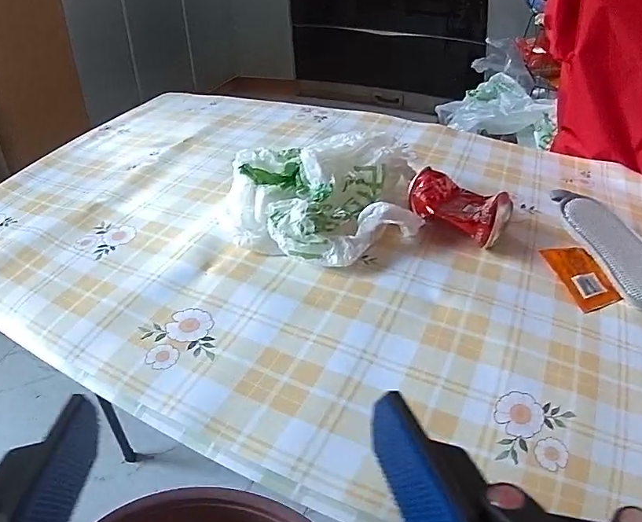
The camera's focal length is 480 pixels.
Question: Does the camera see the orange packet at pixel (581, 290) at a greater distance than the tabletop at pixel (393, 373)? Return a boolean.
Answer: true

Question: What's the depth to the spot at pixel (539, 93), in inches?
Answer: approx. 50.4 in

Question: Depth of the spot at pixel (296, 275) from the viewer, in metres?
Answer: approx. 0.437 m

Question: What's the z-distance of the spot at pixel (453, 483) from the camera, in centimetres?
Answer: approx. 8.2 cm

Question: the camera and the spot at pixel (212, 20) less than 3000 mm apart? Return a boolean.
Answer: true

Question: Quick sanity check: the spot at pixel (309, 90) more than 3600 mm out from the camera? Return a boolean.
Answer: false

